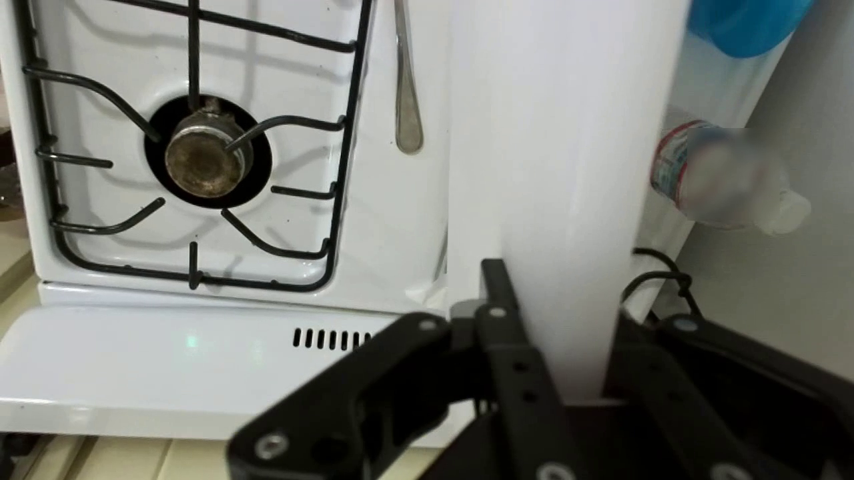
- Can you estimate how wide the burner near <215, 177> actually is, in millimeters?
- 101 mm
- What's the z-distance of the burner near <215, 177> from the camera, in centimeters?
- 41.5 cm
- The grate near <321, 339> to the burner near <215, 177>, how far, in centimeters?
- 17.4 cm
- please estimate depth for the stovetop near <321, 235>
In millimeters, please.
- 461 mm
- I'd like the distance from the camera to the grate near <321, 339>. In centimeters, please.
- 46.5 cm
